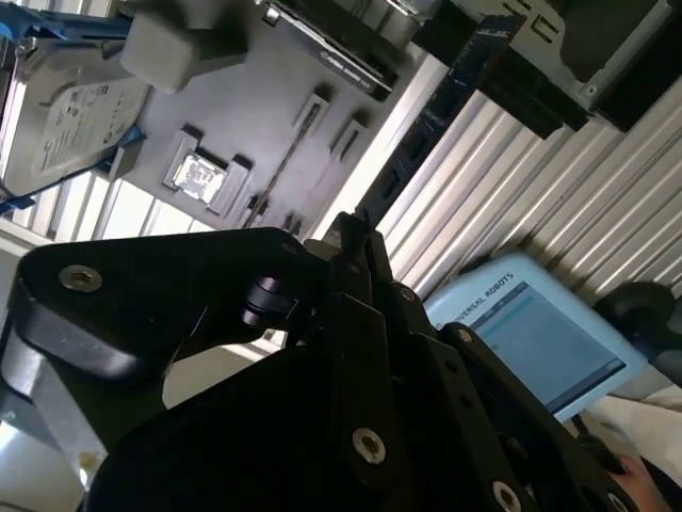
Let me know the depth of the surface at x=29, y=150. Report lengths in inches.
The surface at x=29, y=150 is at a depth of 9.0 in.
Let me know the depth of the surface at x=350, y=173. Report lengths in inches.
The surface at x=350, y=173 is at a depth of 14.5 in.
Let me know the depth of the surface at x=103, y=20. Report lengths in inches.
The surface at x=103, y=20 is at a depth of 9.8 in.
